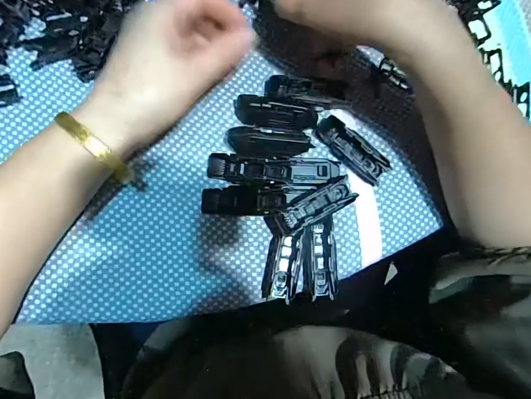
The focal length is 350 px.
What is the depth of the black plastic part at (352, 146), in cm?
28.5
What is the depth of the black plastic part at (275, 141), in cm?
27.6
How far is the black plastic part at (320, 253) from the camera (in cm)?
27.3
